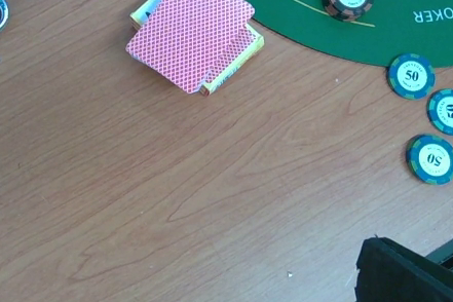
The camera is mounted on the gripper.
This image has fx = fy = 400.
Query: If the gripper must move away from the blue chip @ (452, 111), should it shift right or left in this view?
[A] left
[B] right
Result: [A]
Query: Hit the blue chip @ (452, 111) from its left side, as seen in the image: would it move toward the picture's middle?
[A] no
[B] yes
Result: [A]
